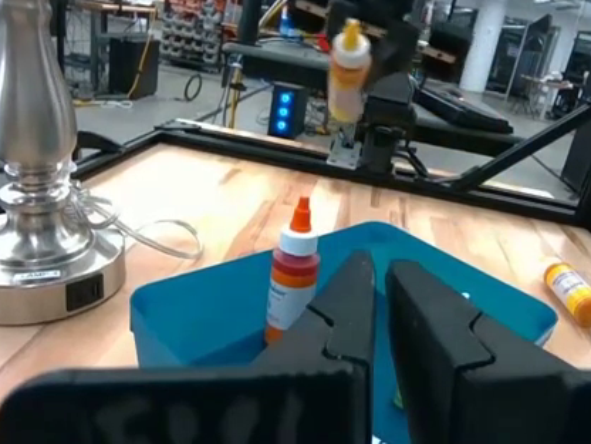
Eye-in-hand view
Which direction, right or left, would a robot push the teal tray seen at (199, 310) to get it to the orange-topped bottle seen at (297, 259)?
right
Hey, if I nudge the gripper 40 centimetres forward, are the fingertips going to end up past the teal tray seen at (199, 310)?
yes
